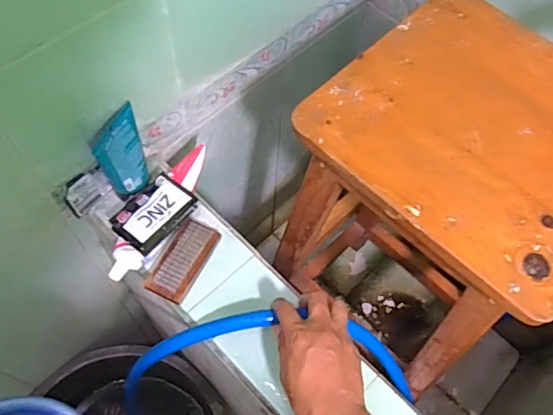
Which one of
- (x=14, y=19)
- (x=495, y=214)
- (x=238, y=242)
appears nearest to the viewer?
(x=14, y=19)

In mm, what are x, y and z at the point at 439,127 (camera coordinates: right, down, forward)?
(162, -79, 508)

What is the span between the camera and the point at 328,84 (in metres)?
0.527

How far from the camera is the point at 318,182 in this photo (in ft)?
1.891

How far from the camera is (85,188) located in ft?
2.063

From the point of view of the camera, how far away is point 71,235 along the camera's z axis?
679mm

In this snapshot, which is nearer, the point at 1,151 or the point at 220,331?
the point at 1,151

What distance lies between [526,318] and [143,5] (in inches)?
17.88

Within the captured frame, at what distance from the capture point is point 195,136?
0.746 m

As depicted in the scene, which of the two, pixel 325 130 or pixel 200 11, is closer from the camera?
pixel 325 130

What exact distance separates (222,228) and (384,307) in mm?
730

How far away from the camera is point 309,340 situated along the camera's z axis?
1.617ft

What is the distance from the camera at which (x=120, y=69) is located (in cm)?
54.2

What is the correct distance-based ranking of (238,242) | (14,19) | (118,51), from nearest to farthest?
(14,19), (118,51), (238,242)

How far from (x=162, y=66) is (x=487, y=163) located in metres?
0.369

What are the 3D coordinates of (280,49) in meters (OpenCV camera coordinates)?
(0.007, -0.235, 0.760)

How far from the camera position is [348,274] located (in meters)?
1.280

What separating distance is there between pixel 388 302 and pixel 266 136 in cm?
58.1

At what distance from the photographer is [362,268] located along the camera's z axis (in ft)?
4.289

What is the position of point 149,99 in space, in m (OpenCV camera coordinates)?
(-0.152, -0.130, 0.613)

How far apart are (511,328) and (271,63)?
0.819 meters

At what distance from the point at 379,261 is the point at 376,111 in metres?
0.831

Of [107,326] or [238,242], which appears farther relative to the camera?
[107,326]
